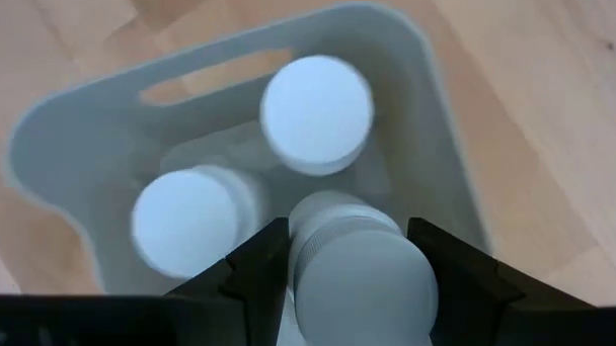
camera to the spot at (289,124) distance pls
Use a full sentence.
Along the camera's viewing axis, the spot at (289,124) is 0.115 meters out.
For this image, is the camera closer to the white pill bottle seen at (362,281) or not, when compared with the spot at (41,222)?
yep
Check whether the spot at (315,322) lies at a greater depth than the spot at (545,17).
nope
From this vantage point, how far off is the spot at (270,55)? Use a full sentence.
The spot at (270,55) has a depth from the camera of 0.178 meters.
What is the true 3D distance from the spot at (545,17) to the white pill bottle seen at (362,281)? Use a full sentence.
The 3D distance between the spot at (545,17) and the white pill bottle seen at (362,281) comes to 0.187 meters.
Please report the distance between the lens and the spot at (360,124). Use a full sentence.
The camera is separated from the spot at (360,124) by 0.115 meters.
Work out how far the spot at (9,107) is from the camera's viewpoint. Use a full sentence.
The depth of the spot at (9,107) is 0.181 meters.
